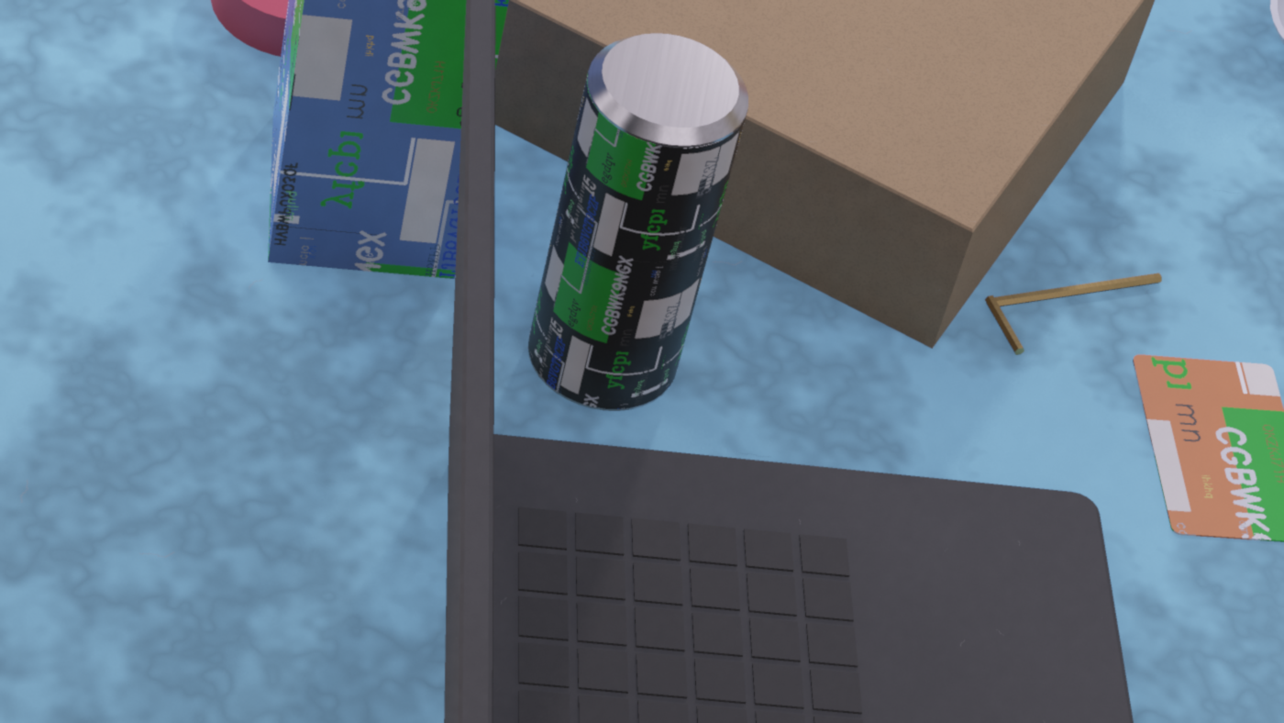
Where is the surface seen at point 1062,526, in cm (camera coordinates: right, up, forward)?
(14.4, -5.6, 114.0)

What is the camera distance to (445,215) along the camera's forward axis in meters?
1.162

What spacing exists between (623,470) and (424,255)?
0.380 feet

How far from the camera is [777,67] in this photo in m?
1.204

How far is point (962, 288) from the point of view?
120.2cm

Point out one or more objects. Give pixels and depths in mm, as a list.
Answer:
- can [636, 219]: 1085 mm

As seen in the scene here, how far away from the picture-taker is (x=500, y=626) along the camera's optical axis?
41.97 inches

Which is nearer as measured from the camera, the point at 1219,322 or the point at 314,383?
the point at 314,383

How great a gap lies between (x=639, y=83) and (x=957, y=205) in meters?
0.152

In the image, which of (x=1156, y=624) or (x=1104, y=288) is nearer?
(x=1156, y=624)

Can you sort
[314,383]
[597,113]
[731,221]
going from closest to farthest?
[597,113]
[314,383]
[731,221]

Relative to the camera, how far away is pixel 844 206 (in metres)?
1.185

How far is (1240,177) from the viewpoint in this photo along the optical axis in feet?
4.274

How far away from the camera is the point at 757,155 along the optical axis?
3.906 ft

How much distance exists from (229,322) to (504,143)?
0.144 meters

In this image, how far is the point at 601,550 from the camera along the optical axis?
1.094m

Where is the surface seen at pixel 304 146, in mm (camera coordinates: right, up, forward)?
(-115, 73, 1135)

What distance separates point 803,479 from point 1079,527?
0.097m
